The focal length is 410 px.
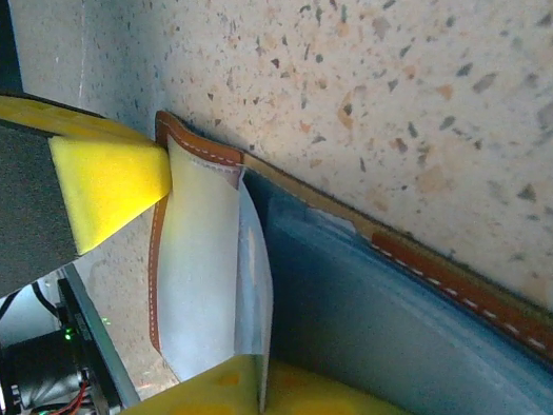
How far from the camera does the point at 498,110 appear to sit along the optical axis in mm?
55

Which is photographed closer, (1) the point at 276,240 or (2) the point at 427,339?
(2) the point at 427,339

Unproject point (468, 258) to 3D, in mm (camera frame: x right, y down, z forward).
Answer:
(28, 8, 61)

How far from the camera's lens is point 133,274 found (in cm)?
21.7

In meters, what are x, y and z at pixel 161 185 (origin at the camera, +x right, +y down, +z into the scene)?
(-0.038, -0.007, 0.134)

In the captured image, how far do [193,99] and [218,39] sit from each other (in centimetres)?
2.2

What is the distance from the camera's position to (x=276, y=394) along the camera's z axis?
0.234 feet

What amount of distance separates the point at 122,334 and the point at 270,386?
0.22 metres

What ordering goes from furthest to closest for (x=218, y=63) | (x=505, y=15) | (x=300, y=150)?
(x=218, y=63) → (x=300, y=150) → (x=505, y=15)

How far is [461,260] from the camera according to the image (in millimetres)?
62

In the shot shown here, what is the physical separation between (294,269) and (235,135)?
0.129ft

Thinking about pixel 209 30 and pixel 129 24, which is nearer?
pixel 209 30

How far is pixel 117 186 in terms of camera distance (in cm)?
12.1

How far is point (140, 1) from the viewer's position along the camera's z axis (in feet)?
0.47

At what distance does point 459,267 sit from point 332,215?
0.03 meters

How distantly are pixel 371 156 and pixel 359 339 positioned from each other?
3.4cm

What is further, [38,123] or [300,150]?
[38,123]

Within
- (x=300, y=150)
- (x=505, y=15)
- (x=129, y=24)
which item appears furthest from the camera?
(x=129, y=24)

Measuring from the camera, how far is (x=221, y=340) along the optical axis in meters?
0.12

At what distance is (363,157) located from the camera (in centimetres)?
7.4

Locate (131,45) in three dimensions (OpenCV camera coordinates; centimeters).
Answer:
(-5.6, -6.2, 15.8)

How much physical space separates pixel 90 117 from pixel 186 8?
5.4cm

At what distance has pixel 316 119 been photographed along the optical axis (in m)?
0.08
